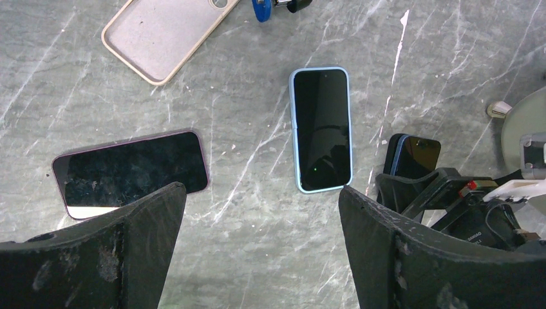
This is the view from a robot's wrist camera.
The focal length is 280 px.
If the robot picked up the phone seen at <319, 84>, which horizontal direction would it need to carry it to reach the beige case seen at <158, 30>?
left
Which way, up or down in the image, would the phone have to slide to end up at the beige case seen at <158, 30>?
up
